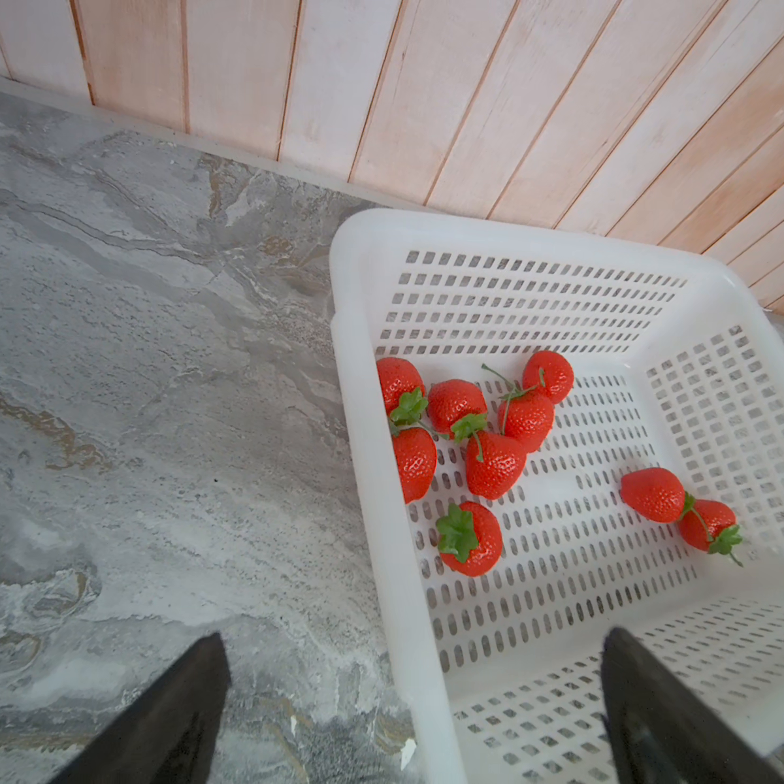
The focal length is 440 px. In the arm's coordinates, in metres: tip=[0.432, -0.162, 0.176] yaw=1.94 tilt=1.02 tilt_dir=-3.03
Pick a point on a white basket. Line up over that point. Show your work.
White basket: at (452, 292)
Going straight down, the gripper lands at: (295, 655)
Offset right in the image ≈ 0.060 m
Offset up in the image ≈ 0.184 m
Image right, in the arm's axes = (cos(yaw), sin(yaw)) = (cos(1.94), sin(1.94)) = (-0.361, 0.933)
Image up, in the arm's axes = (-sin(yaw), cos(yaw)) = (-0.933, -0.361)
Move = offset right * image right + offset up * image up = 0.060 * (-0.361, 0.933) + 0.184 * (-0.933, -0.361) = (-0.193, -0.010) m
Target = tip + move = (0.432, -0.162) + (-0.193, -0.010) = (0.239, -0.172) m
Length of the move = sqrt((-0.193)^2 + (-0.010)^2) = 0.193 m
Lined up before moving (within 0.02 m)? 0.193 >= 0.02, so no
